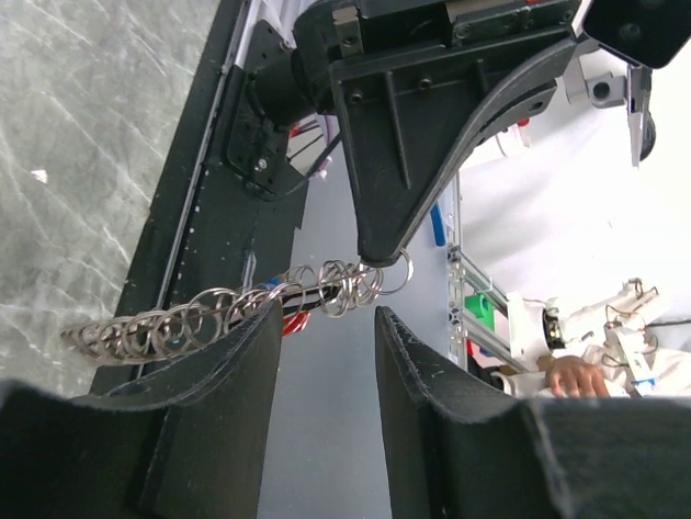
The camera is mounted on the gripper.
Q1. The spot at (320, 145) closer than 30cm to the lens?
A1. no

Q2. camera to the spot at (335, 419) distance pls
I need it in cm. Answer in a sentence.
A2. The spot at (335, 419) has a depth from the camera of 44.7cm.

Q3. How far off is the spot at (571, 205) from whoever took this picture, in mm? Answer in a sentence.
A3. Seen from the camera, the spot at (571, 205) lies at a depth of 1256mm.

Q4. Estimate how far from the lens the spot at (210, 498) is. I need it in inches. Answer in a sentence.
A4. The distance between the lens and the spot at (210, 498) is 3.0in.

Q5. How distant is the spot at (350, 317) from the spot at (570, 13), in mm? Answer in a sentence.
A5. The distance separating the spot at (570, 13) and the spot at (350, 317) is roughly 386mm.

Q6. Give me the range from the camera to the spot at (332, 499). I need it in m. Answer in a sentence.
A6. The camera is separated from the spot at (332, 499) by 0.421m.

